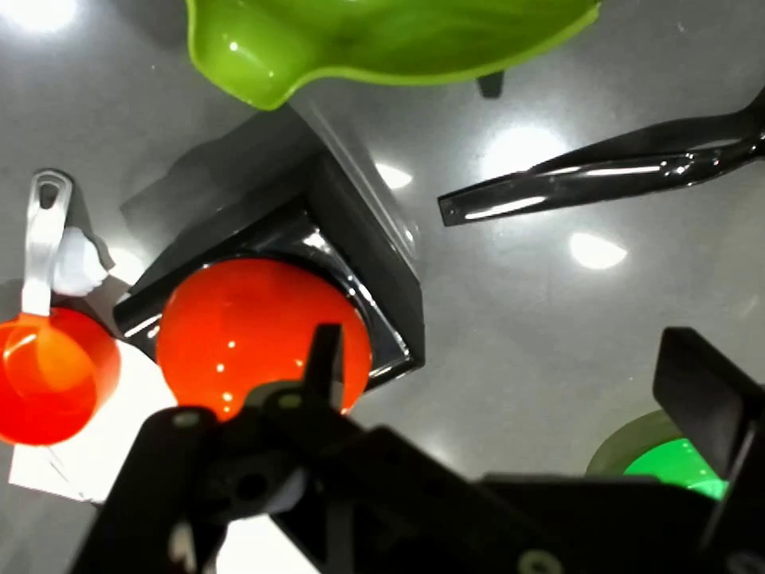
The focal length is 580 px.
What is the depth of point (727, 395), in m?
0.129
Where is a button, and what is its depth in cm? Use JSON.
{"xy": [244, 319], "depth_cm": 21.8}
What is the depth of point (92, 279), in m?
0.325
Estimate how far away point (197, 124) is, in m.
0.288
